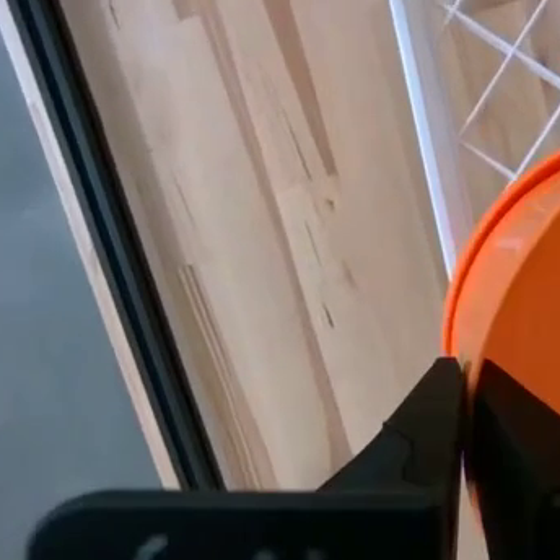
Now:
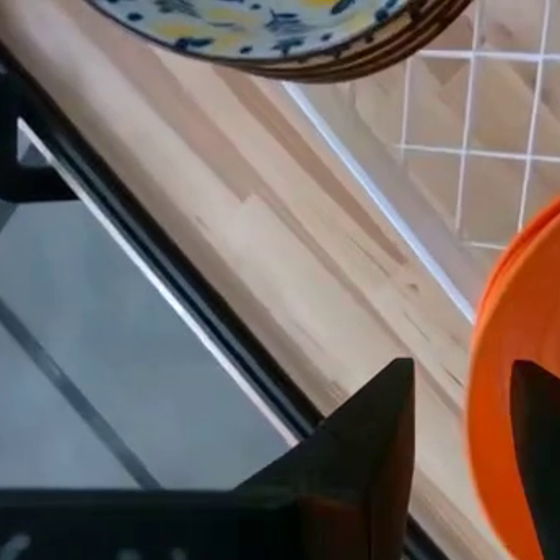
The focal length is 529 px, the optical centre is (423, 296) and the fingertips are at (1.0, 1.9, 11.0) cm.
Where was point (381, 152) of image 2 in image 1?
[427, 5]
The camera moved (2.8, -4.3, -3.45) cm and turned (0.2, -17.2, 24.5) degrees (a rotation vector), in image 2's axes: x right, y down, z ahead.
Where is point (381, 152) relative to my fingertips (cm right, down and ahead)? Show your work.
Same point in image 1: (427, 5)
Lens distortion: small
With the camera's turn undone = (427, 5) rotated by (-0.2, 17.2, -24.5) degrees = (460, -5)
Shift in y = -5 - 152 = -157 px
Pixels from centre = -5 - 296 = -301 px
Depth = (focal length · move down - pixels from centre · move ahead) / shift = (529 · (-4.3) - (-301) · (-3.45)) / (-157) = (-2274.7 - 1038.45) / (-157) = -3313.15 / (-157) = 21.1 cm
Right of the camera = (x - centre x) · depth / focal length = (381 - 423) · 21.1 / 529 = -1.7 cm
Down from the camera = (y - centre y) · depth / focal length = (152 - 296) · 21.1 / 529 = -5.7 cm
Offset = (right, down, depth) - fingertips = (-1.7, -5.7, 21.1) - (1.0, 1.9, 11.0) = (-2.7, -7.6, 10.1) cm
Between the fingers? no
